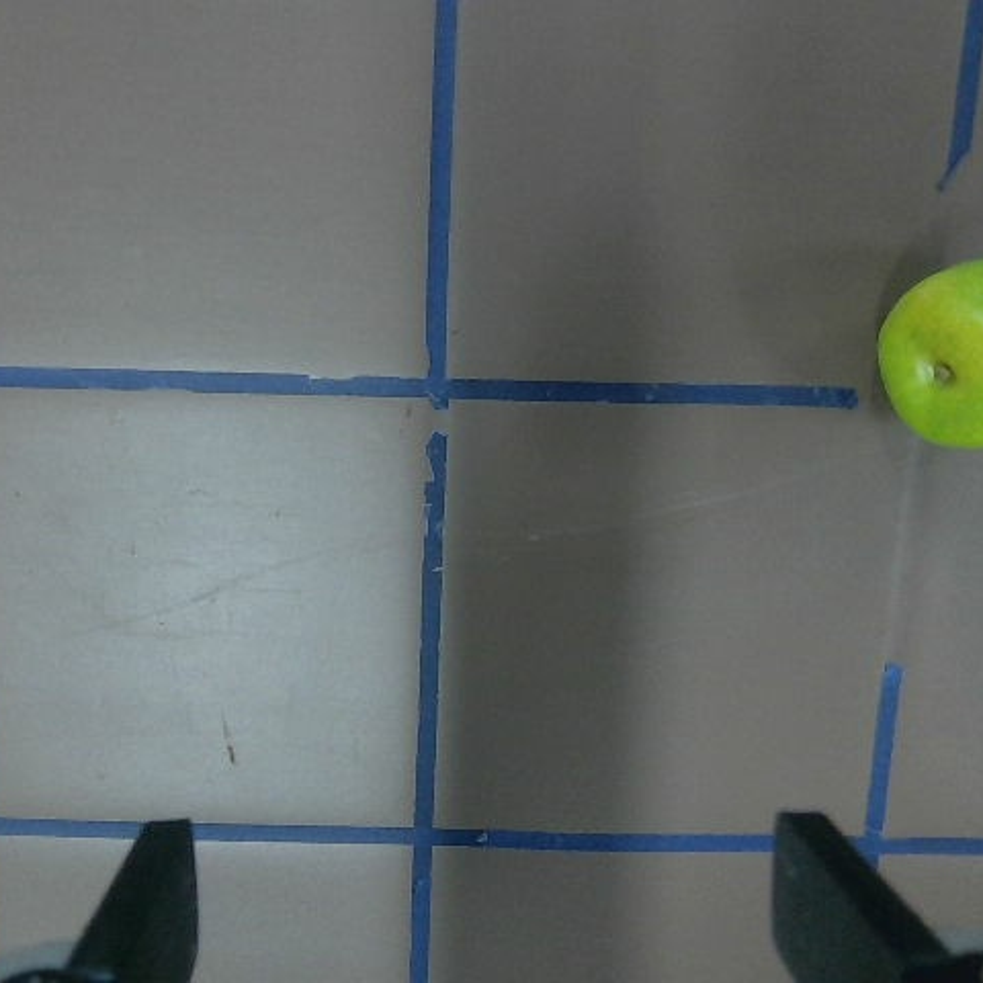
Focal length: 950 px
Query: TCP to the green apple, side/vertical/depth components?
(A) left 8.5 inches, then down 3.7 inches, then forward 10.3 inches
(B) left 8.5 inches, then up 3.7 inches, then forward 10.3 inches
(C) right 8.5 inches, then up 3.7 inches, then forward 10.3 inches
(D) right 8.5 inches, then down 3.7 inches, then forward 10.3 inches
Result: C
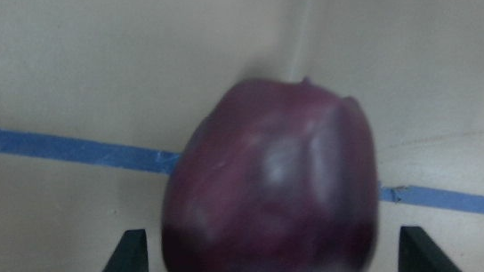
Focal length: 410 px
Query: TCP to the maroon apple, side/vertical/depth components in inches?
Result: left 0.0 inches, then up 0.6 inches, then back 0.4 inches
